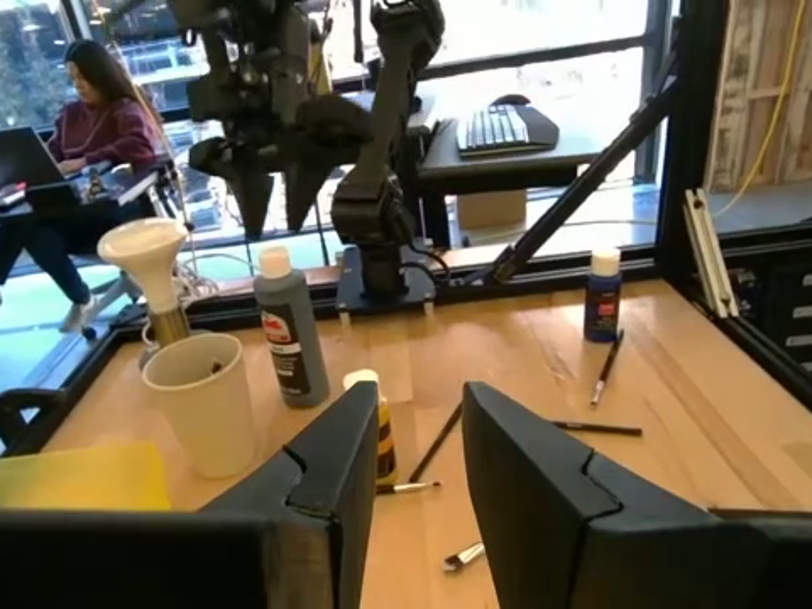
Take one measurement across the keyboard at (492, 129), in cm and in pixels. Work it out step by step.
Real size ~ 20.5 cm
Edges: (456, 133), (552, 124)
Size in the image = sqrt((552 - 456)**2 + (133 - 124)**2) = 96 px
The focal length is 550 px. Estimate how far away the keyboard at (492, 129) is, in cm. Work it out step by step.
Distance from the camera = focal length * real size / size in the image = 550 * 20.5 / 96 = 117.4 cm
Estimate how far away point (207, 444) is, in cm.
46.1
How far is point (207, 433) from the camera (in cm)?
45.5
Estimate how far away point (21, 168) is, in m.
2.160
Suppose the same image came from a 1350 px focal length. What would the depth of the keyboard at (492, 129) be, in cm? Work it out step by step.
Distance from the camera = focal length * real size / size in the image = 1350 * 20.5 / 96 = 288.3 cm
